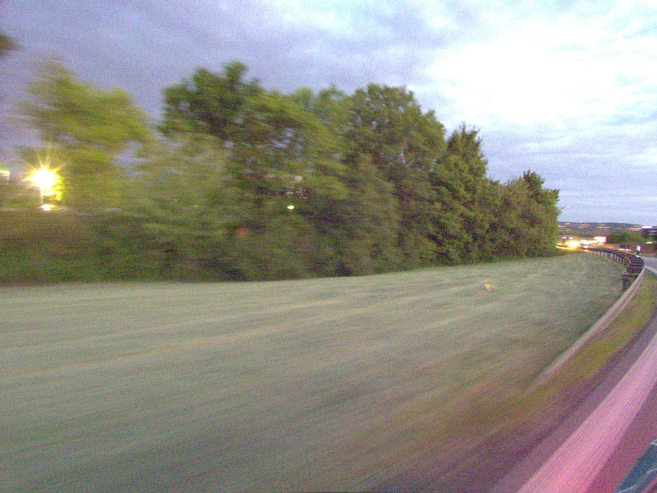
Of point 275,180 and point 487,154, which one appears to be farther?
point 487,154

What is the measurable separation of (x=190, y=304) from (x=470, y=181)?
83.9 ft

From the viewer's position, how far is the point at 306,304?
9317mm

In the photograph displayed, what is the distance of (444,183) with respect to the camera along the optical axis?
30.6 m

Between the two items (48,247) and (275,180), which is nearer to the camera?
(48,247)

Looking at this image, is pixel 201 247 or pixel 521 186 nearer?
pixel 201 247

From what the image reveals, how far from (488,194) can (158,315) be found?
30649 mm

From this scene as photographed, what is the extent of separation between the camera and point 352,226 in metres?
21.2

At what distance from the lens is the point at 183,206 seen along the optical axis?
18.6 metres

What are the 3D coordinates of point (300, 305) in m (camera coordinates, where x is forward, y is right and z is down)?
(9.13, -0.62, 1.26)

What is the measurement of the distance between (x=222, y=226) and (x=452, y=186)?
17.5 m

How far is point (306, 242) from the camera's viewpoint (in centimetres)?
2040

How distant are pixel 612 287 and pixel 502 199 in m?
24.3

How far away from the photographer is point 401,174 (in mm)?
29667

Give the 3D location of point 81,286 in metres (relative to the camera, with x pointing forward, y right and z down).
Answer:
(15.51, -9.28, 1.44)

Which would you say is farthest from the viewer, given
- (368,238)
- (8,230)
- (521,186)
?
(521,186)

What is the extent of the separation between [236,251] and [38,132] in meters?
11.8

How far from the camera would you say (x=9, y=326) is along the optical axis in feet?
22.5

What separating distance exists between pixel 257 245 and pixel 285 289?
19.4 feet

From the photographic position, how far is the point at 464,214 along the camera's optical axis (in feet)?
111

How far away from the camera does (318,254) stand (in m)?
20.3

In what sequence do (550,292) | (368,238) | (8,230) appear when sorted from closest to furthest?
(550,292), (8,230), (368,238)

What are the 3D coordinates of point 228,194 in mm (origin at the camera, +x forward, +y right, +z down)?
(19864, -4821, -2399)
